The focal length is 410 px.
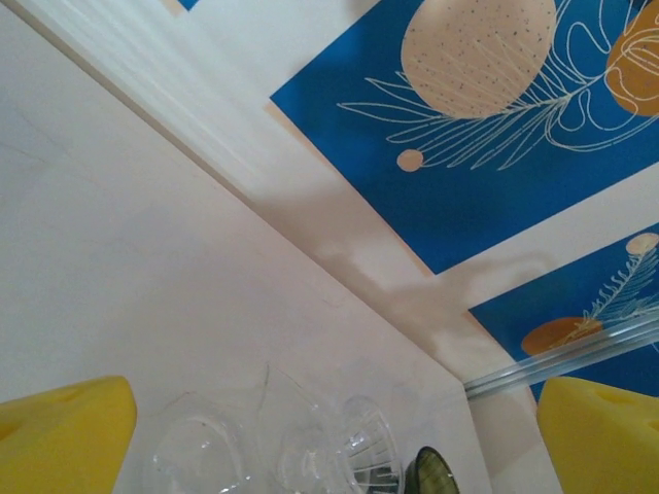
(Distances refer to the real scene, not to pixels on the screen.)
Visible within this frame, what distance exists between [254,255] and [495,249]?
40.4cm

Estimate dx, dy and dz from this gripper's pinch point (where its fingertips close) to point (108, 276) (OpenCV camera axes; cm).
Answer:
(-19.3, -0.9, 25.4)

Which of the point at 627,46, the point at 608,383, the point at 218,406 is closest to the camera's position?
the point at 218,406

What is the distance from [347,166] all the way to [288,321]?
22.7 cm

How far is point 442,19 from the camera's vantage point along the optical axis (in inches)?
17.51

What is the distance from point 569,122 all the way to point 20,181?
61.4 centimetres

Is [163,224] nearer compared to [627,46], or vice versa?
[163,224]

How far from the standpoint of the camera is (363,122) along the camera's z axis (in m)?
0.52

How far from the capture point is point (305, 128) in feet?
1.73

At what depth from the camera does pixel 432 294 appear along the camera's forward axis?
0.75m

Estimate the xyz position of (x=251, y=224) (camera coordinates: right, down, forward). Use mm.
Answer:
(-109, -30, 564)

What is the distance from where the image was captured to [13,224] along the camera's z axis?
12.00 inches

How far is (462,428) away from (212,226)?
643 mm

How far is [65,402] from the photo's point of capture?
7.7 centimetres

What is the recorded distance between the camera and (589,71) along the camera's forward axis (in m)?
0.49

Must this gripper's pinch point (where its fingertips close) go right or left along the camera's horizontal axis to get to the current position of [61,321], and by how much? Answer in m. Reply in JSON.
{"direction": "left", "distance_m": 0.201}

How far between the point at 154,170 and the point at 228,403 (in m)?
0.27

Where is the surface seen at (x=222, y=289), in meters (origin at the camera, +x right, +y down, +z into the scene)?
(-0.120, 0.048, 0.453)

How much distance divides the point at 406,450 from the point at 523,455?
39.0cm

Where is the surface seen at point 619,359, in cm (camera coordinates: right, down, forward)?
(59.3, 23.2, 82.1)

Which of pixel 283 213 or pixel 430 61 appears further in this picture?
pixel 283 213

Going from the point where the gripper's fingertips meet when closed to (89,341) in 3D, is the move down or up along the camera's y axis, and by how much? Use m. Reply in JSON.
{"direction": "down", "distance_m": 0.037}

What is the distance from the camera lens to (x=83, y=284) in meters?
0.33

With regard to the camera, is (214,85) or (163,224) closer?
(163,224)

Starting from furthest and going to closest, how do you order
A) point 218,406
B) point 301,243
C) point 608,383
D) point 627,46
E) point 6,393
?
1. point 608,383
2. point 301,243
3. point 627,46
4. point 218,406
5. point 6,393

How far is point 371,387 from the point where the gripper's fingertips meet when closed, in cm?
54.3

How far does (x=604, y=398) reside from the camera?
3.08 inches
